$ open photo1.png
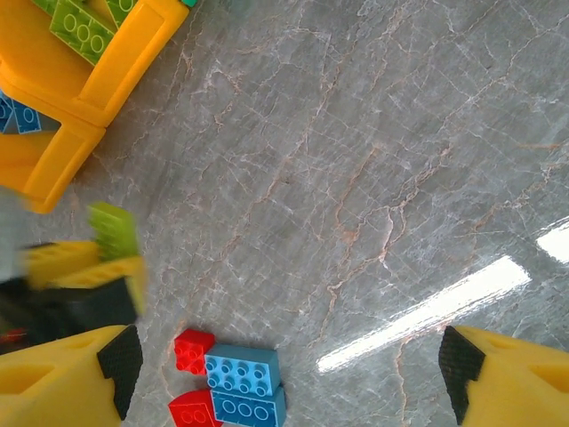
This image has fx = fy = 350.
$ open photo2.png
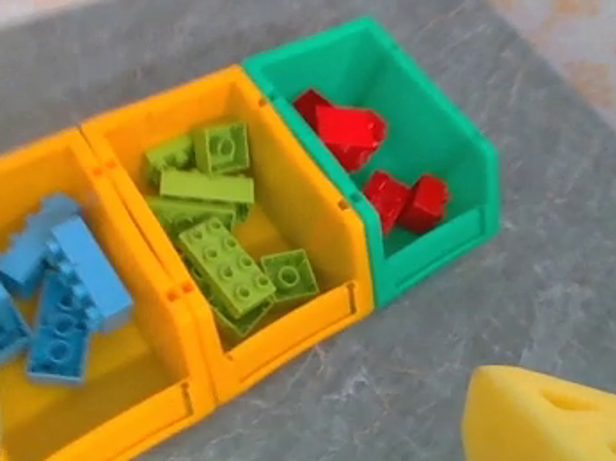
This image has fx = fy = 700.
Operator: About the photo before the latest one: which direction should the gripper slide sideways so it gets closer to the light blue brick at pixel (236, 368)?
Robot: Left.
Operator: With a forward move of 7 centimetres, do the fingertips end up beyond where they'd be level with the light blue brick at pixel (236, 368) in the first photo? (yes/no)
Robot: No.
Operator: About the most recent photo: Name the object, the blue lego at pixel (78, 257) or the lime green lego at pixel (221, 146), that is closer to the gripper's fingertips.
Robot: The blue lego.
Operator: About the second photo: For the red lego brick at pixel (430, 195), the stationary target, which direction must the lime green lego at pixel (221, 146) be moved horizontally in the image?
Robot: Right.
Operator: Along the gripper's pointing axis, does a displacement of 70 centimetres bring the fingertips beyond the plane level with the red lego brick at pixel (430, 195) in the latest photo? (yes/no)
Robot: Yes.
